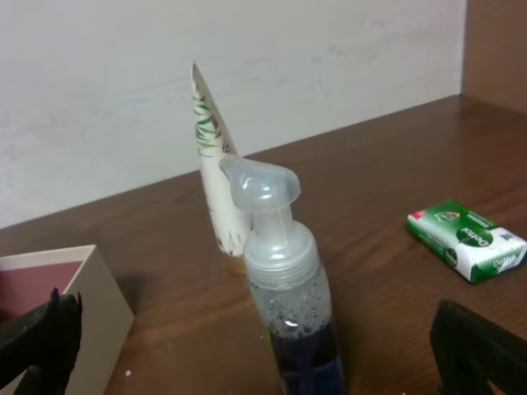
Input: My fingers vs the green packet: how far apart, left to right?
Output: 18.6 cm to the right
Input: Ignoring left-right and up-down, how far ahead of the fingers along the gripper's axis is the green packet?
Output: approx. 18.4 cm
